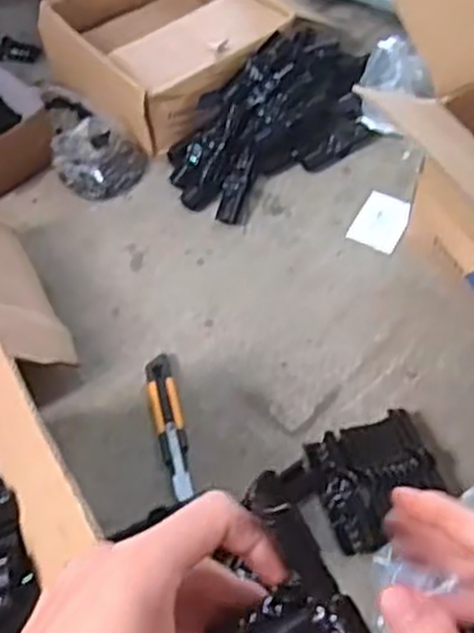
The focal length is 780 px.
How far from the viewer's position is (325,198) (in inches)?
43.96

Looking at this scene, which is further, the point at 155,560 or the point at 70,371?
the point at 70,371

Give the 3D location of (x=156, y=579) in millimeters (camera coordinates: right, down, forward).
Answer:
(-31, 101, 313)

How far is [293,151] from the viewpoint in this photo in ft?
3.748

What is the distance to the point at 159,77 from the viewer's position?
1.109 m

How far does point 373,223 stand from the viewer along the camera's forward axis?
3.562 ft

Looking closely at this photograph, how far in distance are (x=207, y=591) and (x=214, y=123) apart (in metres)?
0.866

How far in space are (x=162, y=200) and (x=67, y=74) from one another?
0.306 m

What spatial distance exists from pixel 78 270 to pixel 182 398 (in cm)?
25.1

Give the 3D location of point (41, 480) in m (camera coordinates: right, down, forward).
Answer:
(-0.162, 0.135, 0.660)

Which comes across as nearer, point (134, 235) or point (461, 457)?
point (461, 457)

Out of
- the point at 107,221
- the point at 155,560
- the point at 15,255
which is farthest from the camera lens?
the point at 107,221

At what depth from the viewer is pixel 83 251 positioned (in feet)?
3.537

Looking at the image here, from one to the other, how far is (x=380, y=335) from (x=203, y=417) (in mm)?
245

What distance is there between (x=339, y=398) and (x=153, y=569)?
651 mm

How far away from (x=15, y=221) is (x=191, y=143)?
0.277 metres

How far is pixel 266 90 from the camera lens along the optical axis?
1131 mm

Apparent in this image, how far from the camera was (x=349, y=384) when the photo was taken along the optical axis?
37.51 inches

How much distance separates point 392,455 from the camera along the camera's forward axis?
86.2cm

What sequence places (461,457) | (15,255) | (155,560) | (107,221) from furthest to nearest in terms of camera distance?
1. (107,221)
2. (15,255)
3. (461,457)
4. (155,560)

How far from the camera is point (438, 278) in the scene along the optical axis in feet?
3.388

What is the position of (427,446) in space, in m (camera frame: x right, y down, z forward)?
(0.207, 0.140, 0.877)
